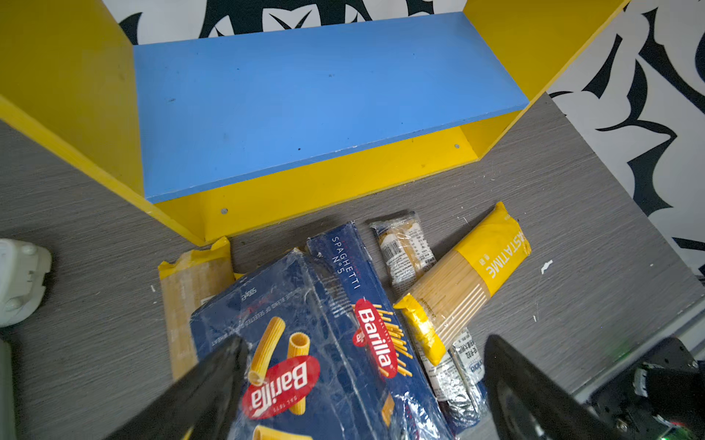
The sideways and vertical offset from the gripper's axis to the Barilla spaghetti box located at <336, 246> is 28 mm to the left and 96 mm down.
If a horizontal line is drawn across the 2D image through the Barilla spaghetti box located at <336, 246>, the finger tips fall below it.
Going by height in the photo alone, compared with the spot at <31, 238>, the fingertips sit lower.
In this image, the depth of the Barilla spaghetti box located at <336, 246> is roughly 321 mm.
